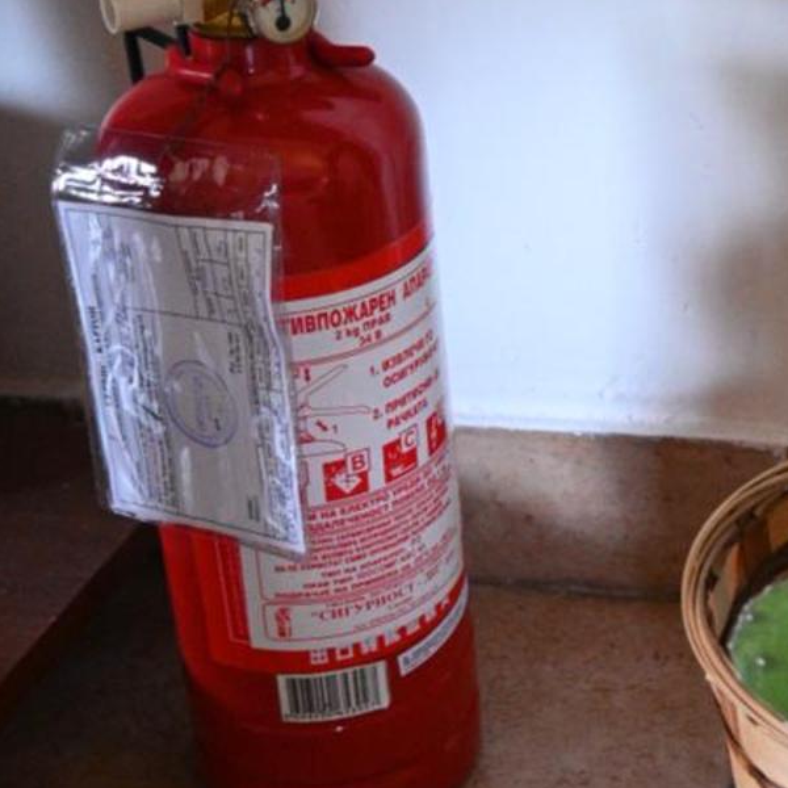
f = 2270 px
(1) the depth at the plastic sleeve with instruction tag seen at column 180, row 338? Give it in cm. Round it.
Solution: 74
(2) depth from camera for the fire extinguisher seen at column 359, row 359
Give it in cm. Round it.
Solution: 74
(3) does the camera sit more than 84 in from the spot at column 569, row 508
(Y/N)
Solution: N.
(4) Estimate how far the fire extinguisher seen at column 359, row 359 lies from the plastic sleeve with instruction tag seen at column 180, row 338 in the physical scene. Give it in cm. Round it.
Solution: 6
